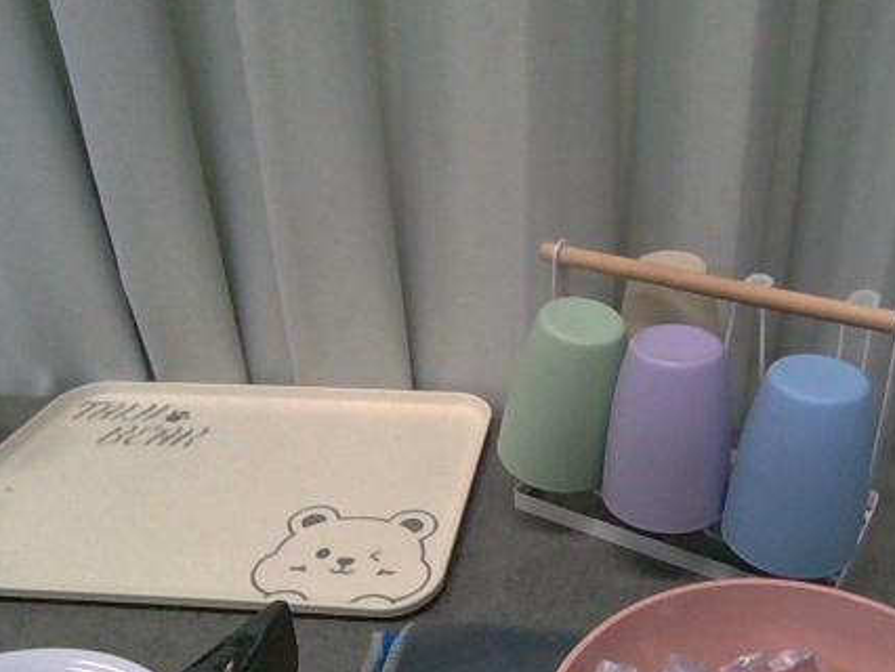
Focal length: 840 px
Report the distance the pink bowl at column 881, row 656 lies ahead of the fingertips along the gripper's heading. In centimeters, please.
around 19.7 centimeters
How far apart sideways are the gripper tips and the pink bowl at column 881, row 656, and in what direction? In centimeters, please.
right by 13.7 centimeters
